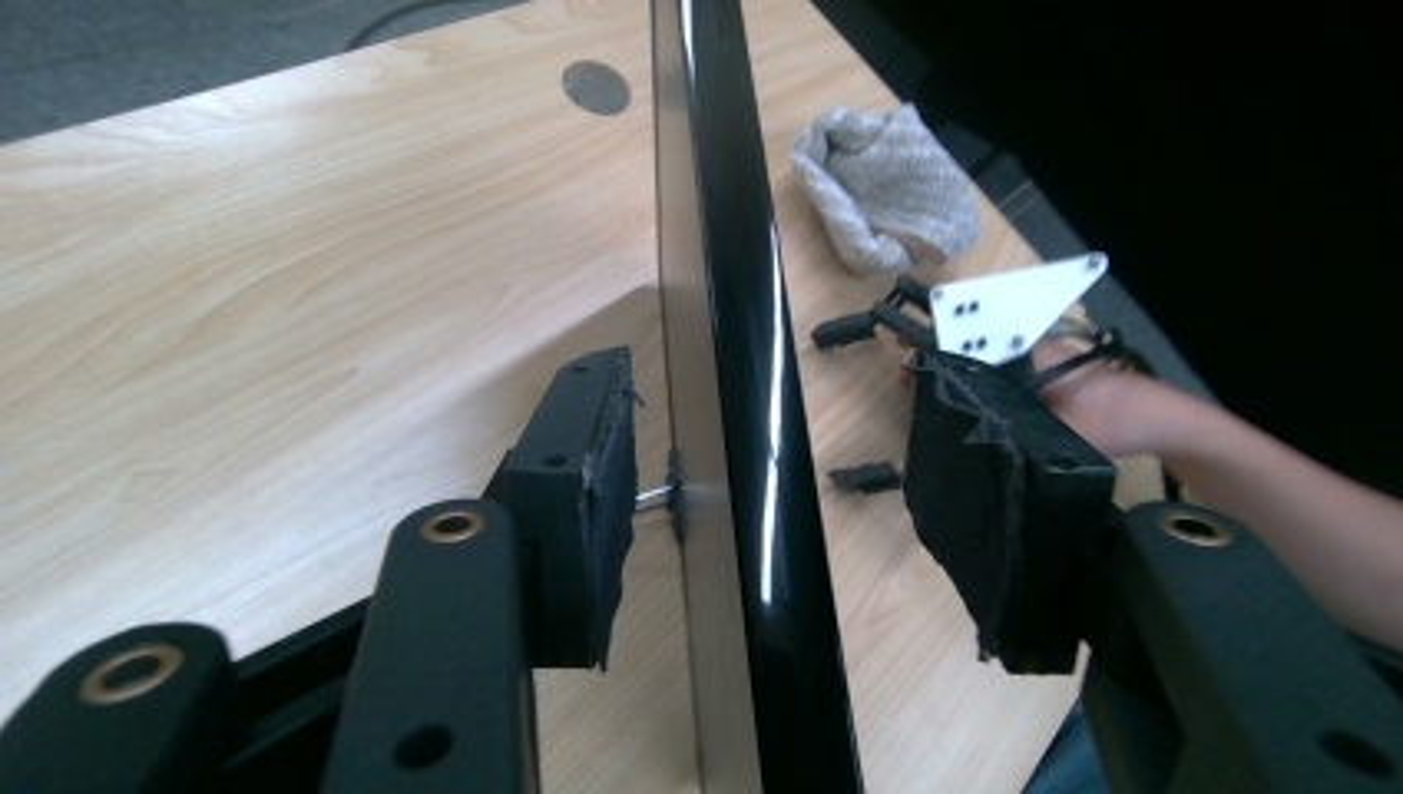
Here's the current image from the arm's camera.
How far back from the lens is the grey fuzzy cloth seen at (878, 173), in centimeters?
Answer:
47.9 cm
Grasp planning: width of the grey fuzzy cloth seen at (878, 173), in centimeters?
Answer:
9.0 cm
